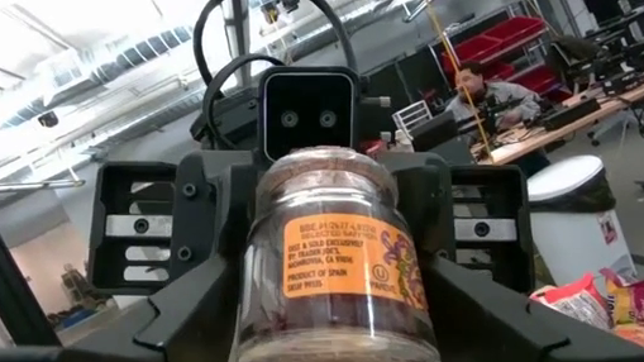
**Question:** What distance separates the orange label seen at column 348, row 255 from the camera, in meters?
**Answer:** 0.077 m

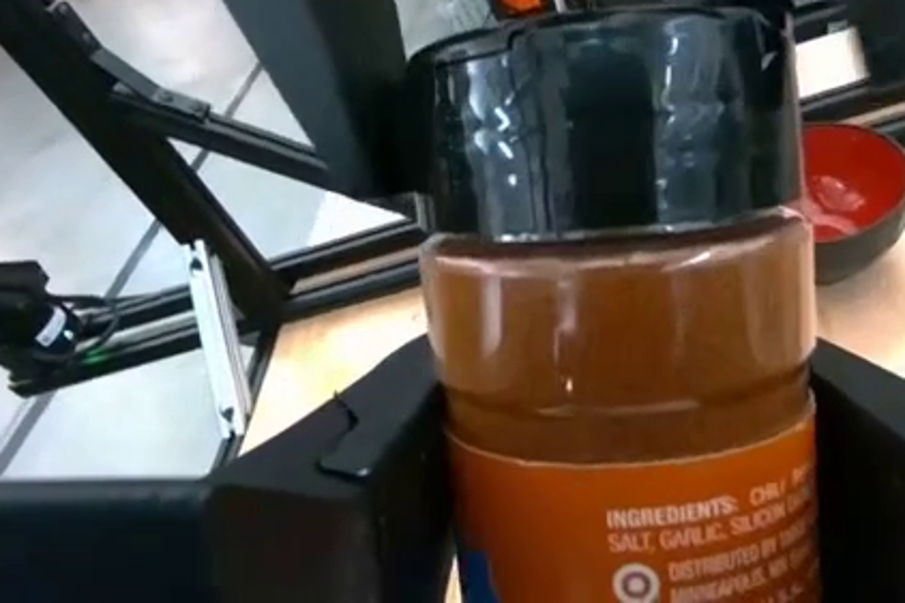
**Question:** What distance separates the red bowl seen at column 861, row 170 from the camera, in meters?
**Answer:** 0.435 m

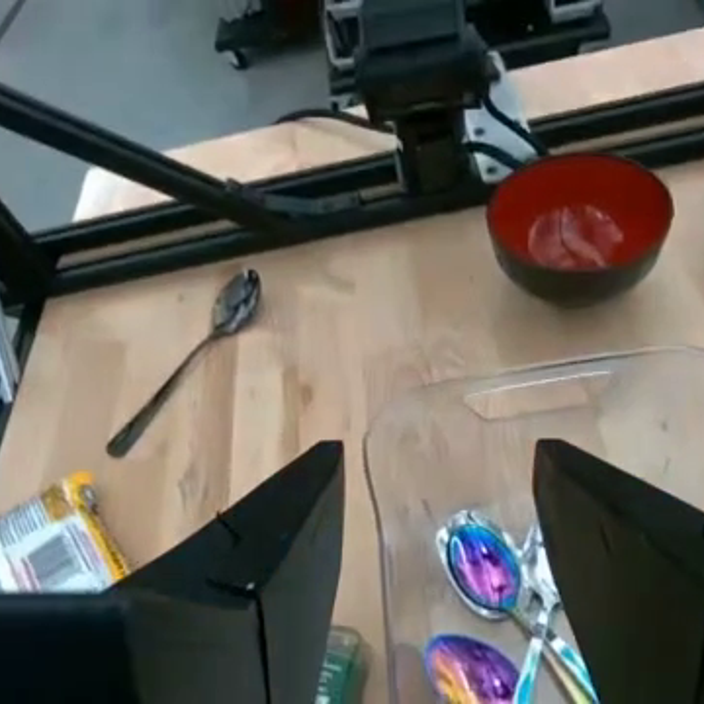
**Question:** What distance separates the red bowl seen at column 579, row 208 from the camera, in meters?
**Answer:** 0.434 m

